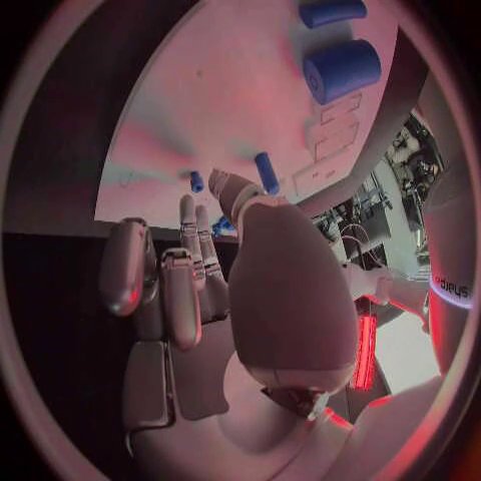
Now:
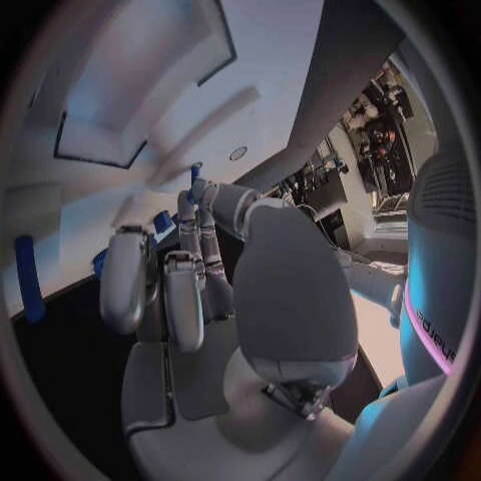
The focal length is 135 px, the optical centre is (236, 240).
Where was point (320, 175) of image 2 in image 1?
[365, 209]
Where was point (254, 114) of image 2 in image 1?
[342, 156]
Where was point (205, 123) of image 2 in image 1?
[328, 157]
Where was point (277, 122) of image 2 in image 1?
[348, 161]
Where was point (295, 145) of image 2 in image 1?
[352, 176]
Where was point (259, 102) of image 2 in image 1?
[345, 151]
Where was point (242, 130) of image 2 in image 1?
[335, 163]
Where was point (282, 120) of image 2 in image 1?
[350, 160]
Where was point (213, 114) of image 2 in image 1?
[332, 154]
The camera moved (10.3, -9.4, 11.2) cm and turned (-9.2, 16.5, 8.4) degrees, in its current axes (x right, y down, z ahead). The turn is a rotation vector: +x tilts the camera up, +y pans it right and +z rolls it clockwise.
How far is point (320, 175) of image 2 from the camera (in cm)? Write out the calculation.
Same point in image 1: (365, 209)
Lens distortion: too large to triangulate
Estimated depth ~ 129.1 cm
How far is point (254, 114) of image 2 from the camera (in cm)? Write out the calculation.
Same point in image 1: (342, 156)
Lens distortion: too large to triangulate
Estimated depth ~ 10.0 cm
